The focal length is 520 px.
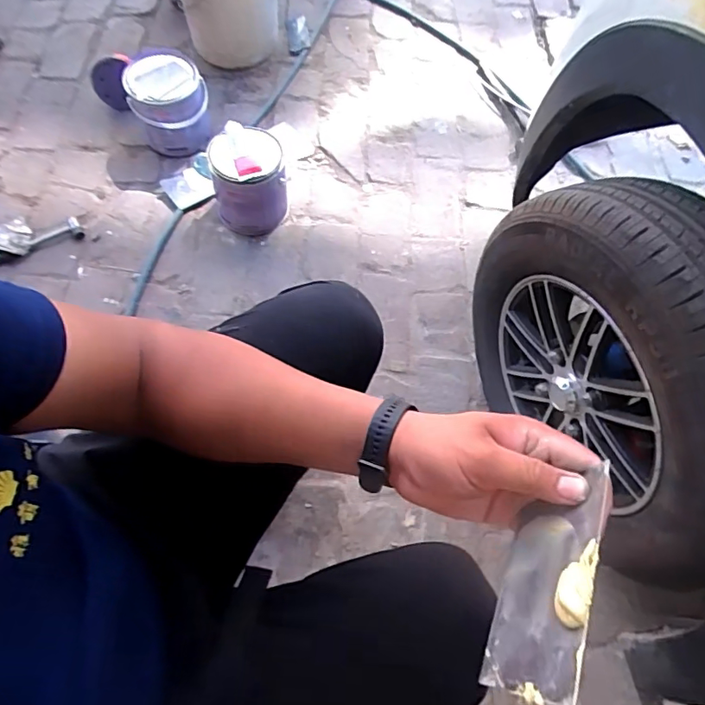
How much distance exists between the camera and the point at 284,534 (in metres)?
0.90

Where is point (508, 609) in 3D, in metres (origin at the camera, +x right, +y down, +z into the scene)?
(0.098, 0.162, 0.328)

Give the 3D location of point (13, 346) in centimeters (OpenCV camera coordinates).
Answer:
(-23.5, -0.4, 35.9)

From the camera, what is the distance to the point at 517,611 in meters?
0.32

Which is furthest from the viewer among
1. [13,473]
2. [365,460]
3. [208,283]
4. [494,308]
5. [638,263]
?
[208,283]

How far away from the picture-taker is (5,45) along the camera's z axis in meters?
1.39

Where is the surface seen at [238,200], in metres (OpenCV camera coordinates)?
(-0.235, -0.311, 1.065)

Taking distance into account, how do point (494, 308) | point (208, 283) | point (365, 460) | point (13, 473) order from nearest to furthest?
point (13, 473), point (365, 460), point (494, 308), point (208, 283)

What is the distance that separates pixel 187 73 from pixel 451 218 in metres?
0.68

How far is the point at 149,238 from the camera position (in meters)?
1.14

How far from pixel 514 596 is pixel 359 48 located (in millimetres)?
1509

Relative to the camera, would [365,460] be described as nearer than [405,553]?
Yes

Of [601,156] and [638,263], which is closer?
[638,263]

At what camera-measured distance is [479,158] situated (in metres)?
1.30

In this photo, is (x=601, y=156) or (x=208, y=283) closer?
(x=208, y=283)

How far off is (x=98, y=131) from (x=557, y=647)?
56.55 inches

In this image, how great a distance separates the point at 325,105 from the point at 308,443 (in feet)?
3.85

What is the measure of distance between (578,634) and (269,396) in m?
0.26

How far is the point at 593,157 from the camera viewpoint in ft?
4.29

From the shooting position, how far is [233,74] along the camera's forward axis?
4.466 feet

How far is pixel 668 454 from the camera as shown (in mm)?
572

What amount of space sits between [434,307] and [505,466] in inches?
32.37

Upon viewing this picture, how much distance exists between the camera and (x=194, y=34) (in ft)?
4.39
